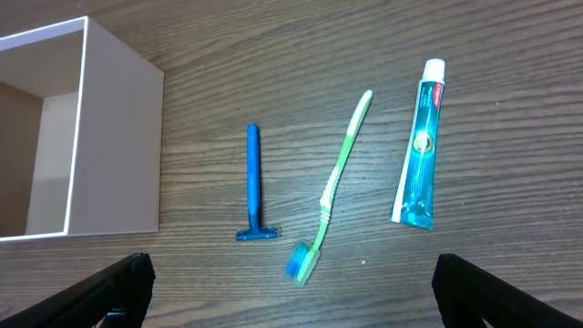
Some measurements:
The side offset from the fingertips to the teal toothpaste tube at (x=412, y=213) works out to ten centimetres to the right.
Along where the gripper points, the separation between its tips and the blue razor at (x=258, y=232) is fifteen centimetres.
Ignoring sideways offset, the teal toothpaste tube is ahead of the fingertips along the gripper's axis by fourteen centimetres.
Horizontally, the blue razor is offset from the gripper to the left.
